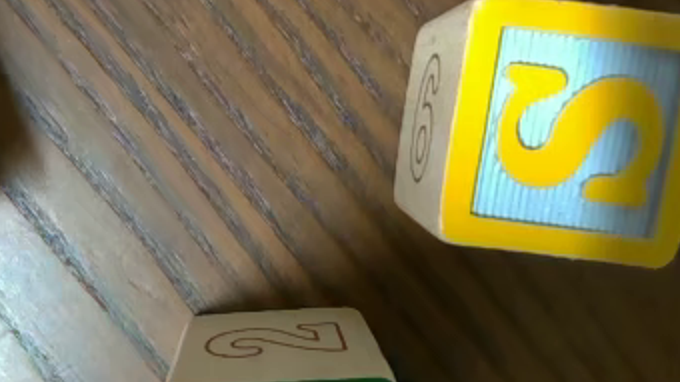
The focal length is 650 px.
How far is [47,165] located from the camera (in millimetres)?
103

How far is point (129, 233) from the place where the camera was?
10.5 cm

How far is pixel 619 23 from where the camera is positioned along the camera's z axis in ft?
0.258

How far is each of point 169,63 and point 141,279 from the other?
0.036 metres

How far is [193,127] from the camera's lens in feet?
0.342

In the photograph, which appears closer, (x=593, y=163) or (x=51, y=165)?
(x=593, y=163)

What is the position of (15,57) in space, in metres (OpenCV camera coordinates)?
(-0.053, -0.022, 0.100)

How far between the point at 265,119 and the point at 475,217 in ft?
0.134

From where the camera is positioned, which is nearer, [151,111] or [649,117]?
[649,117]

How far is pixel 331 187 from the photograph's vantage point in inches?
4.24

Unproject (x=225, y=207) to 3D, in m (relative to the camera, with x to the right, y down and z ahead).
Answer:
(-0.019, 0.003, 0.106)

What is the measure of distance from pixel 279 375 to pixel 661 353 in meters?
0.072

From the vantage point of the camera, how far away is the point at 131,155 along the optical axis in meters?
0.104

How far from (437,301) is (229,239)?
37mm

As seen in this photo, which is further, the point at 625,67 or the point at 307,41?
the point at 307,41

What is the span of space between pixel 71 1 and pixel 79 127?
0.066 ft

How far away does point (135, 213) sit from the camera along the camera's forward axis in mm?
105

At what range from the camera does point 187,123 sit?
0.104 meters

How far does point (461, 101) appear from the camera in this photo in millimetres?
78

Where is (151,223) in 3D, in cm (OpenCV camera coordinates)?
(-3.2, 0.5, 10.6)
